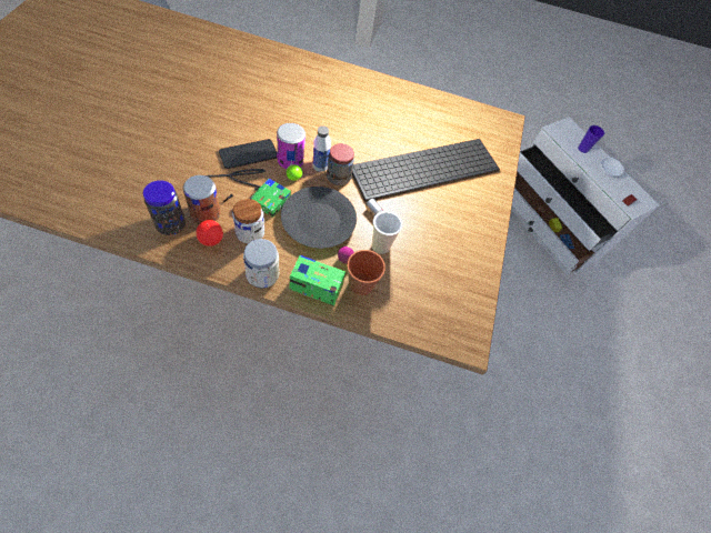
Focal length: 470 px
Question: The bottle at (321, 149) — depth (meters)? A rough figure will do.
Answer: From where the picture was taken, the bottle at (321, 149) is about 1.2 m away.

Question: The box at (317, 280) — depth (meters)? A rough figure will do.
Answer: From where the picture was taken, the box at (317, 280) is about 1.1 m away.

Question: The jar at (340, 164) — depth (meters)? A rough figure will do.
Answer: From where the picture was taken, the jar at (340, 164) is about 1.2 m away.

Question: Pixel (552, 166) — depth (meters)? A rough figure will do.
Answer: From where the picture was taken, pixel (552, 166) is about 2.3 m away.

